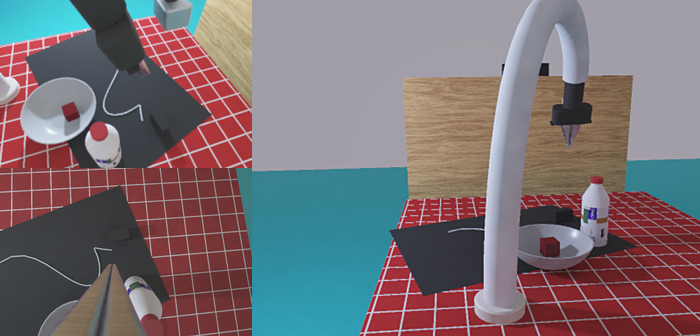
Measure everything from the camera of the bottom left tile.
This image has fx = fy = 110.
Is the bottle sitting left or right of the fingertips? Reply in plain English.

My answer: right.

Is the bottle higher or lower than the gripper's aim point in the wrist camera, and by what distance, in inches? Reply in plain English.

I'd say 4.1 inches down.

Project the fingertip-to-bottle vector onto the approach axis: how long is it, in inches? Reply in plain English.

2.0 inches ahead.

